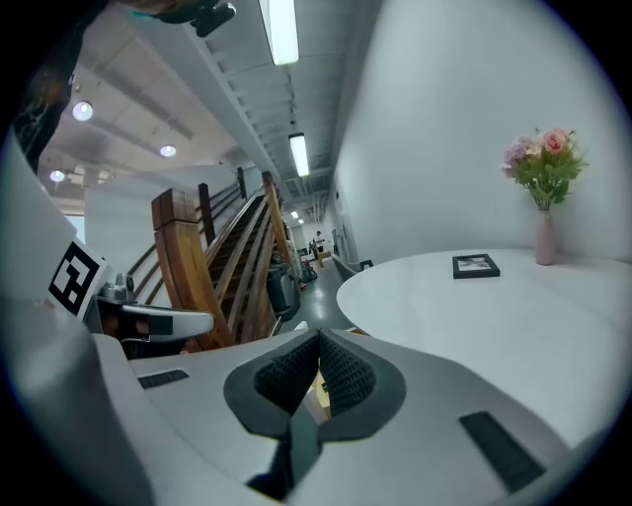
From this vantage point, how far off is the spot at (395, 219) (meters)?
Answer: Approximately 1.168 meters.
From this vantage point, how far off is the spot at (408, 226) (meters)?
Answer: Approximately 1.003 meters.
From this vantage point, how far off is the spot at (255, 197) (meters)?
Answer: Approximately 1.761 meters.
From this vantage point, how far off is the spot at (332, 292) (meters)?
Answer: Approximately 2.762 meters.
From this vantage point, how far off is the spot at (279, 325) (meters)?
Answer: Approximately 1.830 meters.
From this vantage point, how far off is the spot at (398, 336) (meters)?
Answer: Approximately 0.198 meters.
